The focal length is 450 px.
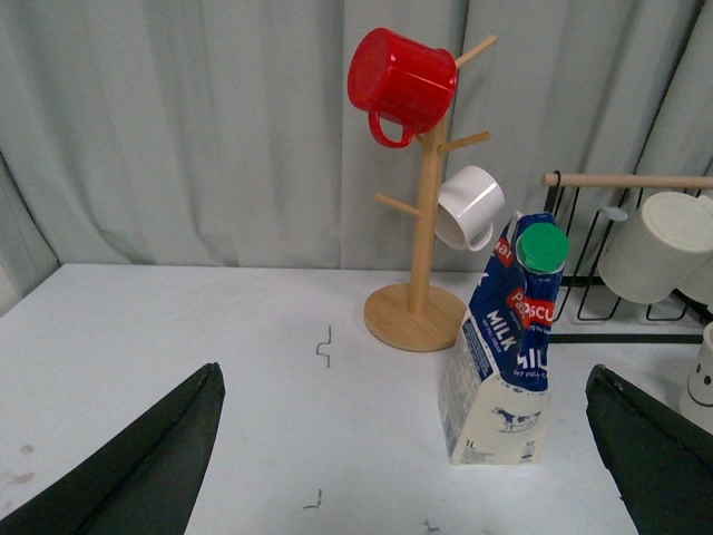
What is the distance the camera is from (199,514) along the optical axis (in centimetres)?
33.0

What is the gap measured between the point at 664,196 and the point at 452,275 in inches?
10.62

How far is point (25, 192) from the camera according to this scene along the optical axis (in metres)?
0.553

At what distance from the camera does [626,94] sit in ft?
1.571

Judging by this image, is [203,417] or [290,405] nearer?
[203,417]

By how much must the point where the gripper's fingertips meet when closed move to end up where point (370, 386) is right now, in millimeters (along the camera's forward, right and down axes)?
(347, 5, 91)

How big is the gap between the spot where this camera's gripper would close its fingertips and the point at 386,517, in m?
0.281

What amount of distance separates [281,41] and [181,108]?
139mm

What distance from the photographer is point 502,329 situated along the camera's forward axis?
0.327m

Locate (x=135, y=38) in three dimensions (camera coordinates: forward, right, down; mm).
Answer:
(446, -224, -238)

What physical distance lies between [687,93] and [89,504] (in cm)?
61.7

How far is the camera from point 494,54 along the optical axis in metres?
0.449

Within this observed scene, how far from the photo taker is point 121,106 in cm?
48.8

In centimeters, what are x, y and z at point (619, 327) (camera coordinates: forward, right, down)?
(53.2, 31.8, 6.4)

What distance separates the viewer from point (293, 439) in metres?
0.391

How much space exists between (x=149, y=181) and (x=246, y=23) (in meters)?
0.224

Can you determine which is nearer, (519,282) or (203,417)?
(203,417)

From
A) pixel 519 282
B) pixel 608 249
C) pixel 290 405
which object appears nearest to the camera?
pixel 519 282

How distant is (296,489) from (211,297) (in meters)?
0.304

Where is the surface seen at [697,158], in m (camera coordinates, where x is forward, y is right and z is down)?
(0.524, 0.406, -0.137)

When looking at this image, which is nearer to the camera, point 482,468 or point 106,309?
point 482,468

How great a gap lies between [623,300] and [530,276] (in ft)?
1.190

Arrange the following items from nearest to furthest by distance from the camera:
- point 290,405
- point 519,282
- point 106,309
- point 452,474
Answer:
point 519,282, point 452,474, point 290,405, point 106,309

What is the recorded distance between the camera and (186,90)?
49.0 centimetres

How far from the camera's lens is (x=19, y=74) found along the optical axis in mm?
462

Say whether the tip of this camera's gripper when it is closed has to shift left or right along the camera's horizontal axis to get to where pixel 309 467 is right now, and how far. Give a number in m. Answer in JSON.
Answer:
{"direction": "left", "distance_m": 0.048}

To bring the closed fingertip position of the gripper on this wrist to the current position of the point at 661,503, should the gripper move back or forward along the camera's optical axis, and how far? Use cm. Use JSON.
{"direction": "back", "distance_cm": 2.3}
